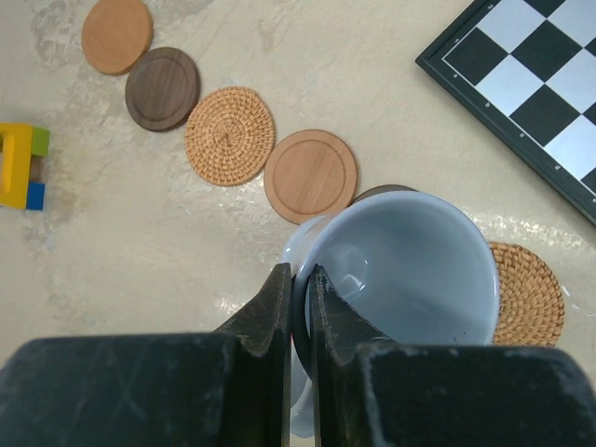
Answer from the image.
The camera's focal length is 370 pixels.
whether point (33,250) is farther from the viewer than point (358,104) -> Yes.
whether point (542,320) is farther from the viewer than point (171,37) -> No.
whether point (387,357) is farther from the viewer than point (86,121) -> No.
